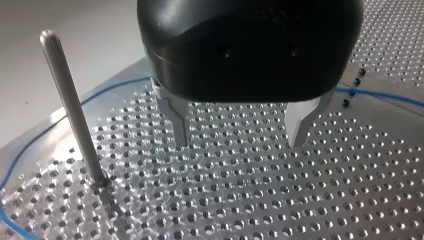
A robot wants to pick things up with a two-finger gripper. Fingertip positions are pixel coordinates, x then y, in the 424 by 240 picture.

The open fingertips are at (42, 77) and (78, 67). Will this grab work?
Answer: Yes

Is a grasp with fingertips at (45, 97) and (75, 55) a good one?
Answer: Yes

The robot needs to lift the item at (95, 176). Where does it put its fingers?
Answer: [[35, 81], [86, 69]]

